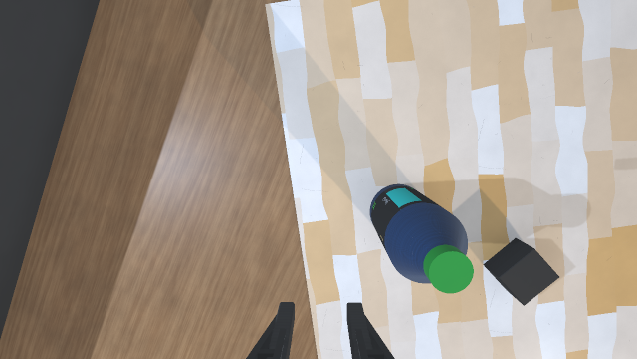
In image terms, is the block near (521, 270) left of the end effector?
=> no
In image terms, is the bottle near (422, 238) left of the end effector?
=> no
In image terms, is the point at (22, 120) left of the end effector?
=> yes
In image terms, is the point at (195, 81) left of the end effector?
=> yes
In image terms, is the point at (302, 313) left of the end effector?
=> yes
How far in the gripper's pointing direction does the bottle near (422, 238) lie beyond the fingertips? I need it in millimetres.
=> Around 131 millimetres to go.
